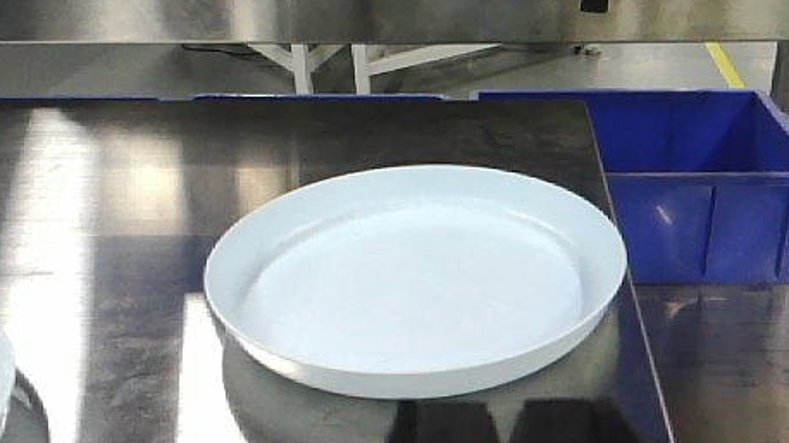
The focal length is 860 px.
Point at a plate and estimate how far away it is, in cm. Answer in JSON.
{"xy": [403, 281], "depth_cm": 39.9}
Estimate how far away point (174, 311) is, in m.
0.38
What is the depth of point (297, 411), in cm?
32.2
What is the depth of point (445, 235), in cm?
43.8
